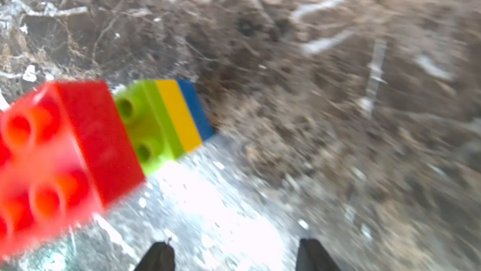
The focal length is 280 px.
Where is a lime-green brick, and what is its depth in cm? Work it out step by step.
Location: (145, 117)
Endpoints: (132, 84), (164, 162)
Size in the image = √((164 - 132)² + (162 - 84)²) = 84 px
Actual size ≈ 2.9 cm
Depth = focal length · actual size / size in the image = 280 · 2.9 / 84 = 9.7 cm
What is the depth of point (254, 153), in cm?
14.4
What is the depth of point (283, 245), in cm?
14.3
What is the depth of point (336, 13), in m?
0.133
